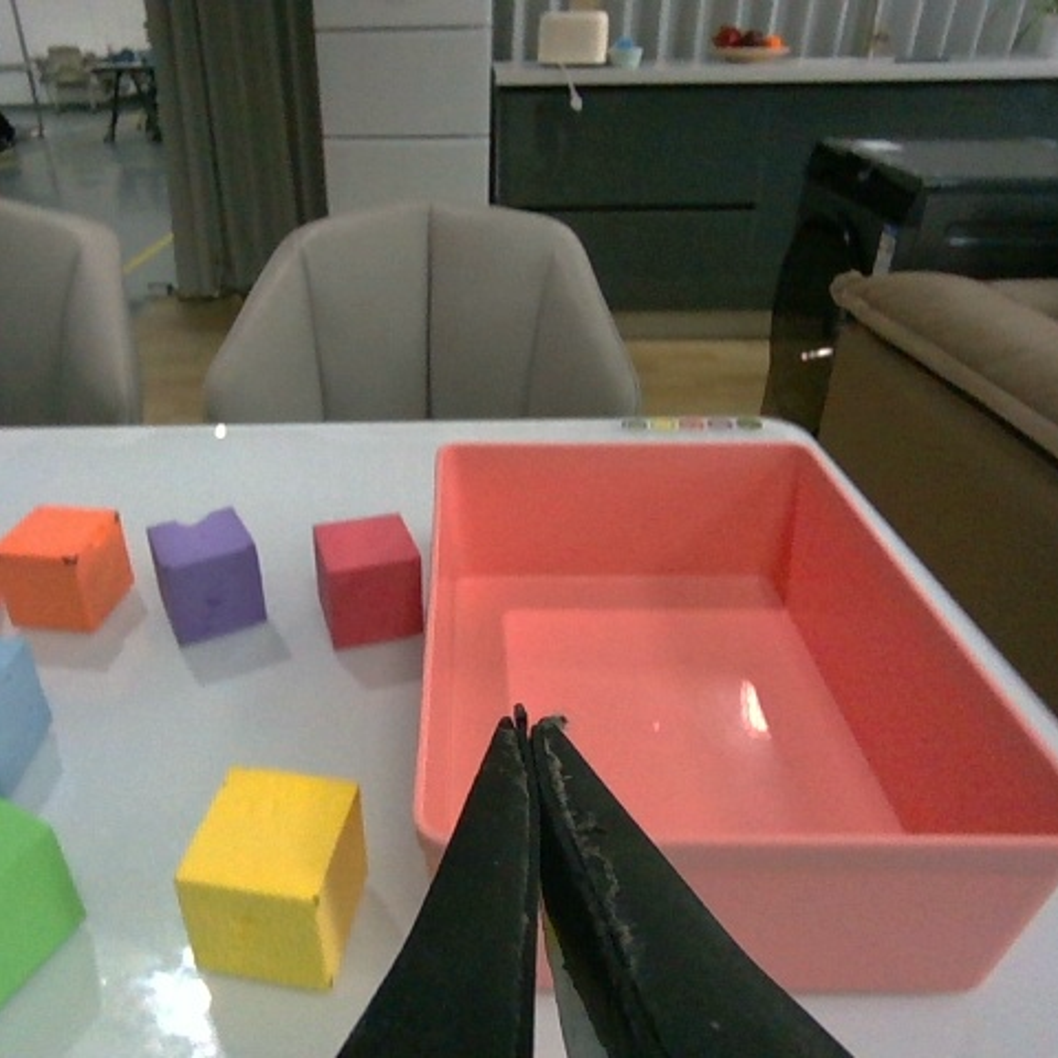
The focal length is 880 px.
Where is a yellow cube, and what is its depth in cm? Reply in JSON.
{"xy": [272, 871], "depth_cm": 34.2}
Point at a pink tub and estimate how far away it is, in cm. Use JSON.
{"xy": [761, 682], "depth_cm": 52.7}
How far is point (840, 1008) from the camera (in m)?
0.36
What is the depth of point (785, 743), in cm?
48.4
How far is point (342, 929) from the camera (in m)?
0.38
